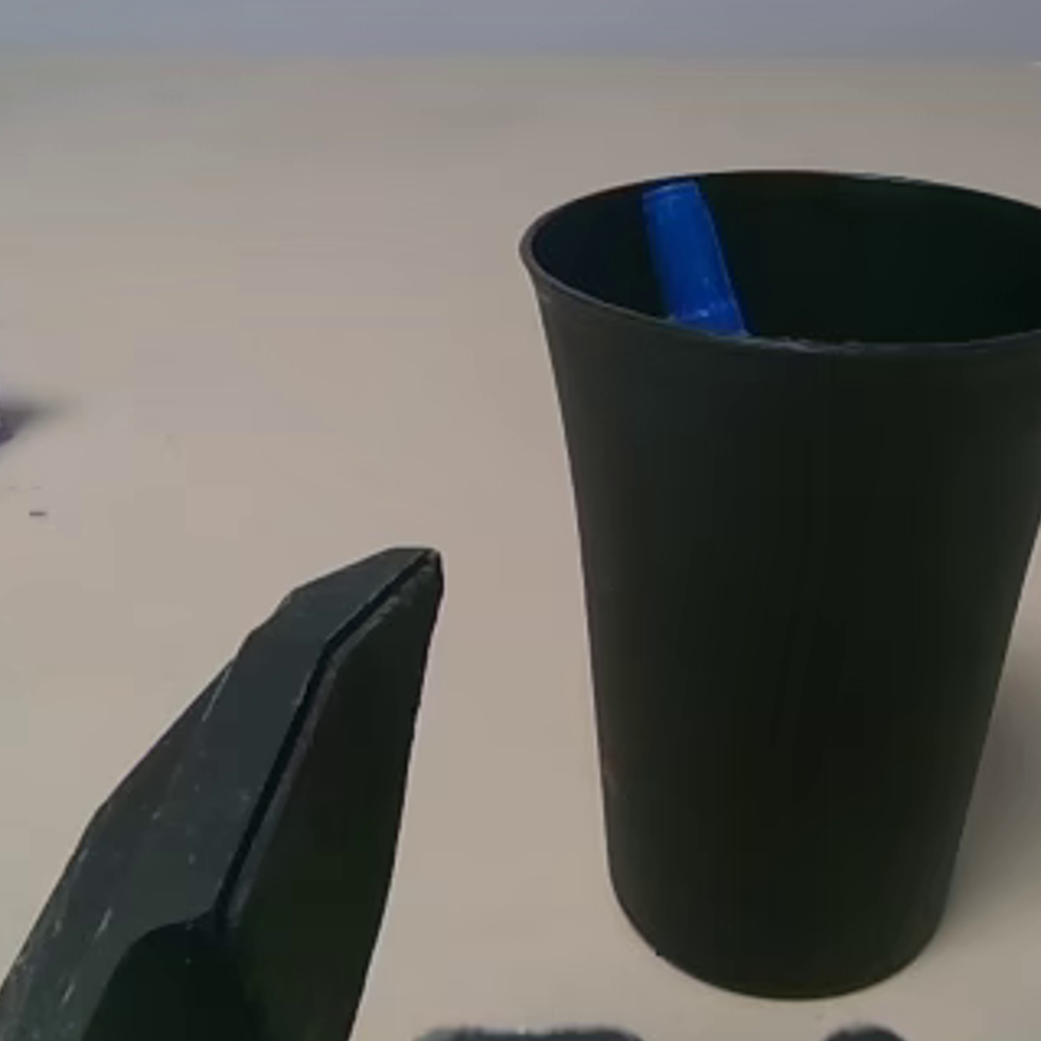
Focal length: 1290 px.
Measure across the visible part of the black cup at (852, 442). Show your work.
Actual span ≈ 12.7 cm
Edges: (814, 173), (923, 942)
Apparent span = √((923 - 814)² + (942 - 173)²) = 777 px
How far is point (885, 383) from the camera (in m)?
0.146
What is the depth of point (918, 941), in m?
0.209
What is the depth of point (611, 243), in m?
0.199
